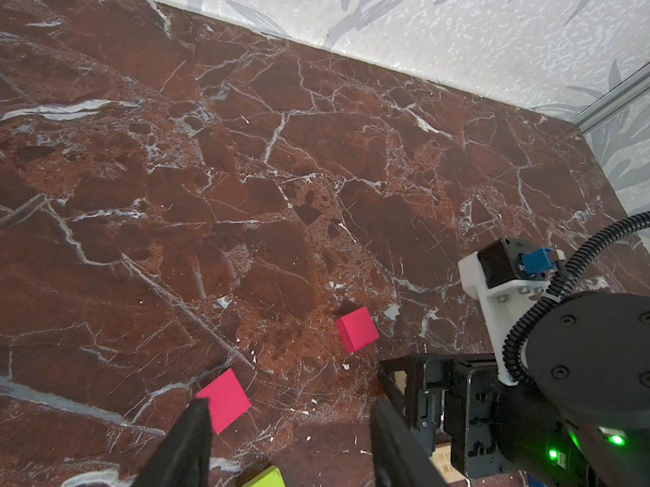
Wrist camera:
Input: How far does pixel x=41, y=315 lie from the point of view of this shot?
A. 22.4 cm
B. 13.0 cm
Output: A. 22.4 cm
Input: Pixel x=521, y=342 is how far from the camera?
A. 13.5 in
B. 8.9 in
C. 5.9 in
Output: B. 8.9 in
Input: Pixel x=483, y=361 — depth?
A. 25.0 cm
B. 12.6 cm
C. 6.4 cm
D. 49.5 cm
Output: A. 25.0 cm
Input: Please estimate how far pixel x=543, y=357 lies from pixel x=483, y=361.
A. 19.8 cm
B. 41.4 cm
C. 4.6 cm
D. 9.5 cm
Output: D. 9.5 cm
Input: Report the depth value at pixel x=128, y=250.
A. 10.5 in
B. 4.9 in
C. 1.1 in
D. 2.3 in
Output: A. 10.5 in
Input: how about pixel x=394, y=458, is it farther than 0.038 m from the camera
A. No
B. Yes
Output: B. Yes
